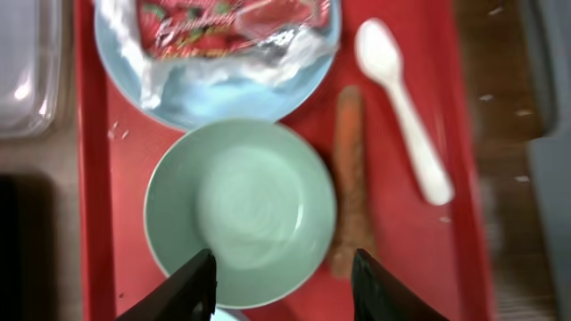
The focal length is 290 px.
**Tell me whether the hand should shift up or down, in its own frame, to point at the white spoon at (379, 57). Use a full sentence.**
In gripper coordinates, pointing straight at the white spoon at (379, 57) requires the gripper to move up.

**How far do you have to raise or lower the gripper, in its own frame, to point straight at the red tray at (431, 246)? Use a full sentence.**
The up/down offset of the red tray at (431, 246) from the tool axis, in gripper coordinates, is 9.3 cm down.

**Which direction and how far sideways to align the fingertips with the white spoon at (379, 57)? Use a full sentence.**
The sideways correction needed to align the end effector with the white spoon at (379, 57) is 7.8 cm to the right.

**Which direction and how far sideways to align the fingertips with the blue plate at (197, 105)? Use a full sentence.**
The sideways correction needed to align the end effector with the blue plate at (197, 105) is 7.0 cm to the left.

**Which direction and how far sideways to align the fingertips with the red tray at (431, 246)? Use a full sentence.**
The sideways correction needed to align the end effector with the red tray at (431, 246) is 11.9 cm to the right.

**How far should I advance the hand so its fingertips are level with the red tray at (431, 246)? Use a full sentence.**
Only counting the approach direction, the red tray at (431, 246) is forward of the fingertip plane by 10.9 cm.

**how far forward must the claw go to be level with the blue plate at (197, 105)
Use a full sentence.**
To be level with the blue plate at (197, 105), the gripper must still advance 15.5 cm.

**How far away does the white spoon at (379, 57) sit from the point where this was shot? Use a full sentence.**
The distance from the camera to the white spoon at (379, 57) is 23.7 cm.

